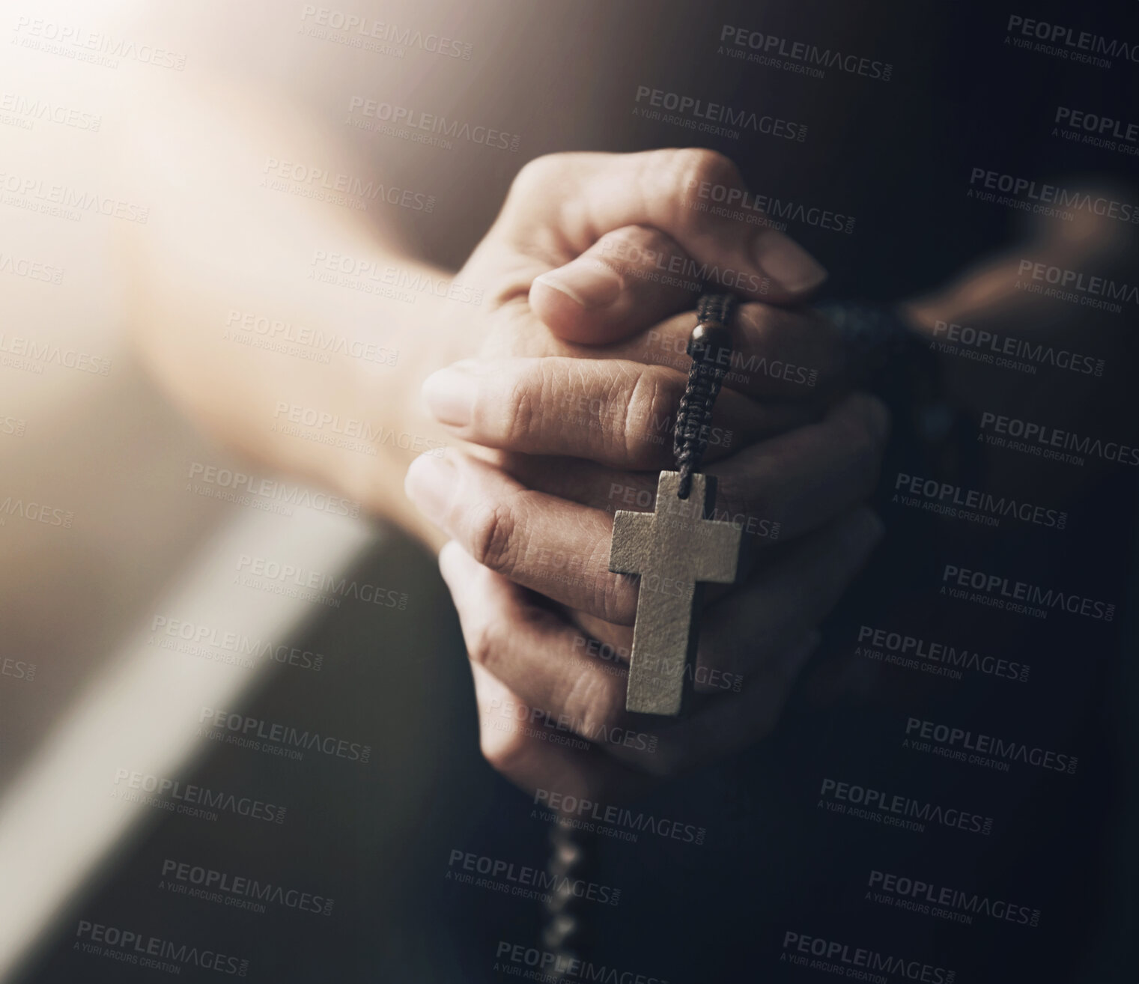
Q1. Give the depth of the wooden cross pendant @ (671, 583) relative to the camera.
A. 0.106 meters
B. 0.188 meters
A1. B. 0.188 meters

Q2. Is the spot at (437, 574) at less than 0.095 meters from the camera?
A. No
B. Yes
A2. A. No

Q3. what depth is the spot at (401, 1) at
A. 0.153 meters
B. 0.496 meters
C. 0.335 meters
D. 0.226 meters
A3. D. 0.226 meters

